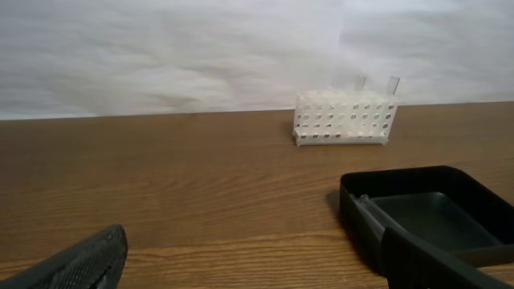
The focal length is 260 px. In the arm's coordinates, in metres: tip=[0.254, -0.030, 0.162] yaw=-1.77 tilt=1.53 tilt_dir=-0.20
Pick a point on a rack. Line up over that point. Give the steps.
Rack: pixel (345, 120)
Going straight down, the gripper lands: below the picture
Gap right in the picture: about 0.152 m
Gap up in the picture: about 0.385 m
Picture right, in the arm's axes = (cos(yaw), sin(yaw)) = (cos(-1.77), sin(-1.77)) = (-0.198, -0.980)
Picture up, in the arm's axes = (-sin(yaw), cos(yaw)) = (0.980, -0.198)
Move = gap right * picture right + gap up * picture up = 0.152 * (-0.198, -0.980) + 0.385 * (0.980, -0.198) = (0.347, -0.225) m
New position = tip + move = (0.254, -0.030) + (0.347, -0.225) = (0.601, -0.255) m
Length of the move = sqrt(0.347^2 + (-0.225)^2) = 0.414 m
Already lined up (within 0.02 m)? 0.414 >= 0.02, so no
